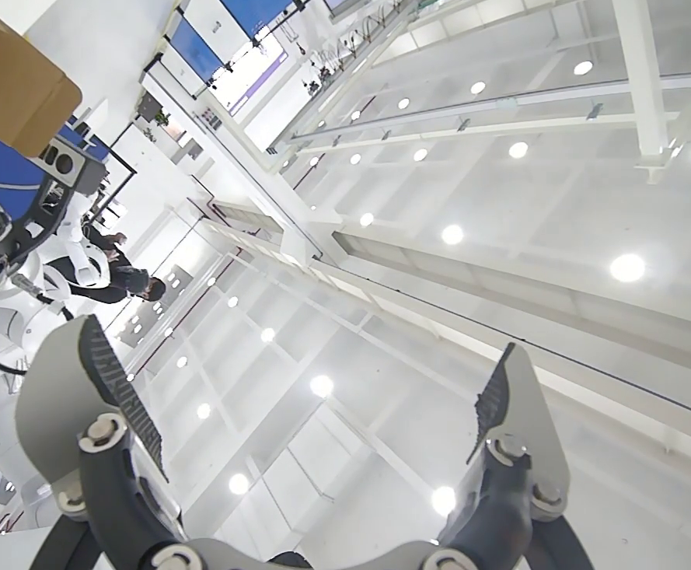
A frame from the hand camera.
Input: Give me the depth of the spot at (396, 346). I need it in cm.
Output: 565
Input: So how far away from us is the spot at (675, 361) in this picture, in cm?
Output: 339
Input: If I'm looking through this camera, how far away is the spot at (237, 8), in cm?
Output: 458
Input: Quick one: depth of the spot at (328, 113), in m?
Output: 8.09
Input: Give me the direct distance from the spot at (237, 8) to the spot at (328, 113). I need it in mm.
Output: 3627
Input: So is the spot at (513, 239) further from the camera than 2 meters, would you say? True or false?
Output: true
